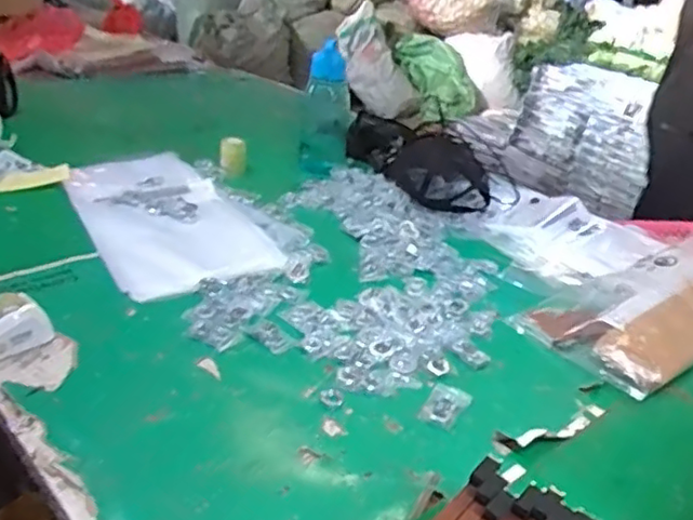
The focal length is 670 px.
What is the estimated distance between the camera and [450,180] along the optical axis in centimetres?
145.1

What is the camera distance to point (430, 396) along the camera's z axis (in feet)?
2.790

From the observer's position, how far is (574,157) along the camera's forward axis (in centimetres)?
280.4

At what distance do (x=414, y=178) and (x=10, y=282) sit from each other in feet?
2.519

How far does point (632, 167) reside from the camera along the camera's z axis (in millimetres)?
2631

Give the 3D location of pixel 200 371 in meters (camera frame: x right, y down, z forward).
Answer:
(-0.185, 0.141, 0.849)

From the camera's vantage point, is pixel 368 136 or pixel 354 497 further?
pixel 368 136

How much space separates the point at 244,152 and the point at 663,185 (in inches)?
49.76

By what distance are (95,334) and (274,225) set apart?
43.5 centimetres

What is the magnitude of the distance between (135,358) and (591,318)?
0.648 meters

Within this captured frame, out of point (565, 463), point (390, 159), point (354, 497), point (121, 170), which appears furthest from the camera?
point (390, 159)

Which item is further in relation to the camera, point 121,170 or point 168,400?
point 121,170

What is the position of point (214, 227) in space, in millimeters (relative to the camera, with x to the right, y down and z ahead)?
(-238, -58, 1210)

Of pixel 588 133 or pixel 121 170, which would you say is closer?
pixel 121 170

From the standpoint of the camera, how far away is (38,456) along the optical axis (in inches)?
27.75

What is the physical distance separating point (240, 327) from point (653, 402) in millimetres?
569

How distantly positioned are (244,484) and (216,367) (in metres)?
0.207

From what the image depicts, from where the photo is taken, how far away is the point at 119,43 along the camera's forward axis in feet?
8.037

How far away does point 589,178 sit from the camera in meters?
2.757

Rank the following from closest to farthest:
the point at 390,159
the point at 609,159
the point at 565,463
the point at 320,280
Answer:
the point at 565,463 < the point at 320,280 < the point at 390,159 < the point at 609,159

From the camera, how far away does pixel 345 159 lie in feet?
5.165

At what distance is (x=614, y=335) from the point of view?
93.1cm

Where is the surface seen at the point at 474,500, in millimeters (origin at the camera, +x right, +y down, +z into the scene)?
(118, 222, 614)
